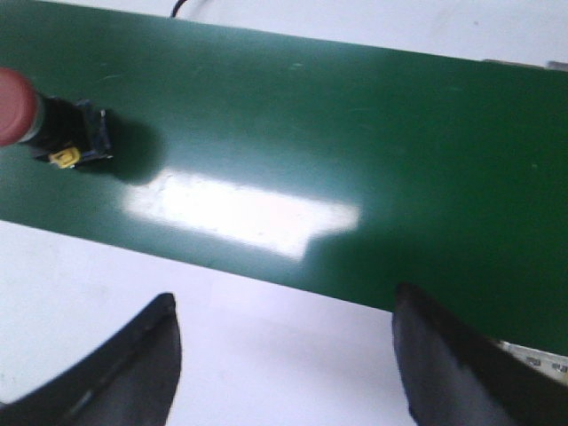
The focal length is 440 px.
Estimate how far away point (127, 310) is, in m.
0.34
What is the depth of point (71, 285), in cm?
34.8
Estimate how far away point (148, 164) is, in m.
0.27
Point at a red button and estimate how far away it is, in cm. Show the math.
Location: (19, 101)
Edge pixels: (18, 73), (18, 140)
Size in the image = 140 - 73 = 67 px
Real size ≈ 2.8 cm
Depth = focal length · real size / size in the image = 440 · 2.8 / 67 = 18.4 cm
